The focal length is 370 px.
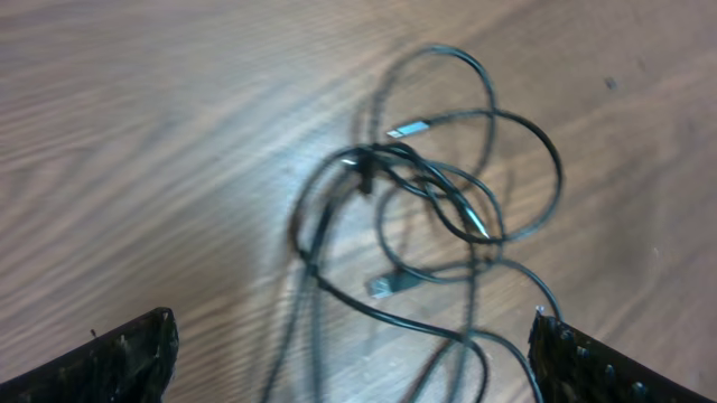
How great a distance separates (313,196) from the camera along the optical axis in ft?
0.835

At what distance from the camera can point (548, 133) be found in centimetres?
31.1

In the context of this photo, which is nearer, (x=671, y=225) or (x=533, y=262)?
(x=533, y=262)

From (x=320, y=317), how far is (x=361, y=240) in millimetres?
60

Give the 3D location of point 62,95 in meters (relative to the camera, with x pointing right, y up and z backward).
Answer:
(-0.182, 0.065, -0.220)

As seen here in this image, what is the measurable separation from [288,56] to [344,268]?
0.155 metres

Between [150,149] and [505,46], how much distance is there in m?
0.286

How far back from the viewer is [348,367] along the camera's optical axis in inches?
9.86

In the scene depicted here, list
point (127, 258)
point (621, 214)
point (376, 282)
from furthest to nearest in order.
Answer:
point (621, 214), point (376, 282), point (127, 258)

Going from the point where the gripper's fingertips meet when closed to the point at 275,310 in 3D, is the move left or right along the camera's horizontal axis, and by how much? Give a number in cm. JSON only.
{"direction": "left", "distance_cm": 5.5}

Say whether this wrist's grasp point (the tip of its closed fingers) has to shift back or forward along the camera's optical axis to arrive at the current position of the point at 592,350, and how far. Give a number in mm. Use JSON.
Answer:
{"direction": "back", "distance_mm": 23}

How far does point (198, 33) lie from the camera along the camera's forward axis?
0.801ft

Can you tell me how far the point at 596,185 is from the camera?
0.320 metres

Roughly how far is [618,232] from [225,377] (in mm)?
340

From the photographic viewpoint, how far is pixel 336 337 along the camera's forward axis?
9.85 inches

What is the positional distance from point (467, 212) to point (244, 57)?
0.651ft

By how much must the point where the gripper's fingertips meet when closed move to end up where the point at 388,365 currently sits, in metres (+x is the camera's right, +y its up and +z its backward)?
(0.021, -0.082, -0.163)

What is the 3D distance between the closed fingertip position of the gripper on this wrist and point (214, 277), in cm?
16.7

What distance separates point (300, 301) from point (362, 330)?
4.8cm

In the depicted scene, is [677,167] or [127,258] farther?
[677,167]

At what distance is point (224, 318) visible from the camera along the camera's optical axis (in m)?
0.233

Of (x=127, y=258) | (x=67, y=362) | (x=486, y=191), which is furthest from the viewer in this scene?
(x=486, y=191)

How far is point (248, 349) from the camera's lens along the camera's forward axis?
235 mm

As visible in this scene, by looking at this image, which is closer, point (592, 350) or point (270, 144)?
point (592, 350)

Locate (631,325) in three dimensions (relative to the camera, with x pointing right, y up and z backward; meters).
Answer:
(0.239, -0.108, -0.317)

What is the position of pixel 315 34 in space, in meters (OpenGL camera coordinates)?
(-0.032, 0.123, -0.265)

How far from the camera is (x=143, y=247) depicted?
8.83 inches
